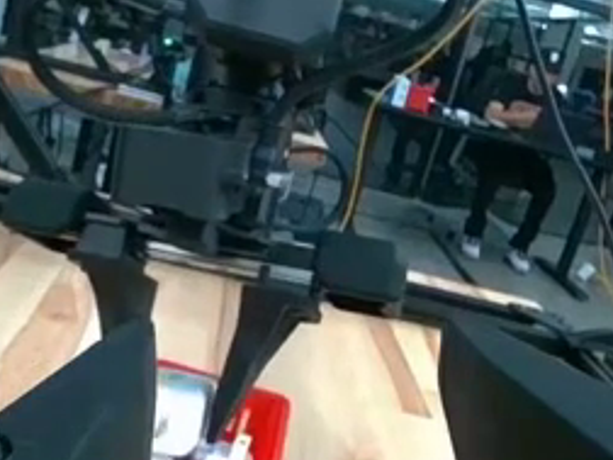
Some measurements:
* **estimated depth of the surface at (81, 432) (mm):** 73
* **the surface at (205, 57) z distance from camera (mm):** 320
* **estimated depth of the surface at (220, 64) (mm):** 315
* **the surface at (49, 256) → the surface at (597, 368) length (mm):** 522
* **measured depth of the surface at (609, 346) (mm):** 820
* **true distance the surface at (609, 346) to the surface at (312, 351) (mm):** 342
* **sensor-to-surface at (49, 256) distance (mm):** 689
